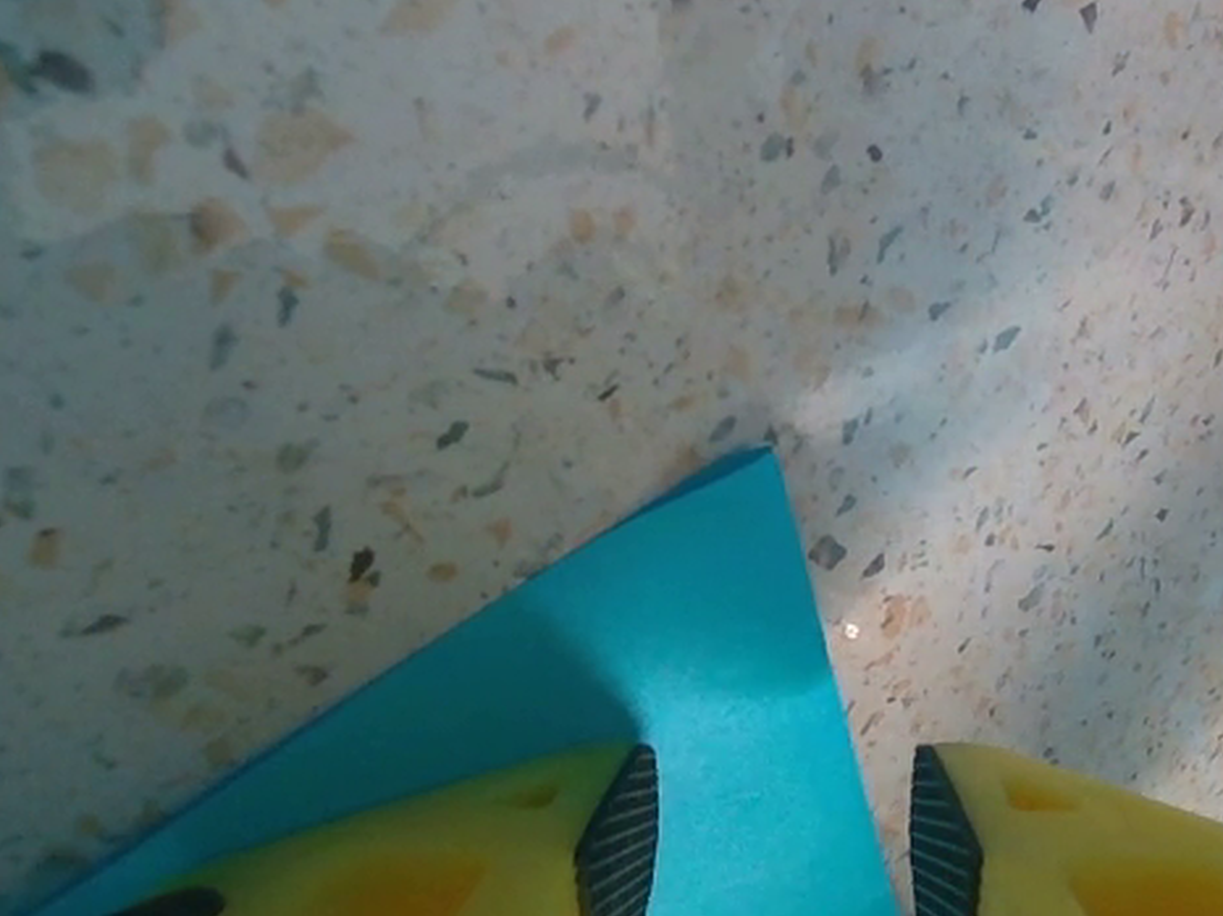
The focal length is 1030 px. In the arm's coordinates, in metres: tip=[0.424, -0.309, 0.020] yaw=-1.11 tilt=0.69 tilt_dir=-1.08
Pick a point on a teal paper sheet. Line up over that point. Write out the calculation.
Teal paper sheet: at (673, 636)
Going straight down, the gripper lands at: (729, 741)
Error right in the picture ~ -0.005 m
Error up in the picture ~ 0.016 m
Picture right, in the arm's axes = (cos(yaw), sin(yaw)) = (cos(-1.11), sin(-1.11)) = (0.445, -0.896)
Picture up, in the arm's axes = (-sin(yaw), cos(yaw)) = (0.896, 0.445)
Move = error right * picture right + error up * picture up = -0.005 * (0.445, -0.896) + 0.016 * (0.896, 0.445) = (0.012, 0.012) m
Target = tip + move = (0.424, -0.309) + (0.012, 0.012) = (0.436, -0.297) m
Length of the move = sqrt(0.012**2 + 0.012**2) = 0.017 m
Lined up before moving (within 0.02 m)? 0.017 < 0.02, so yes
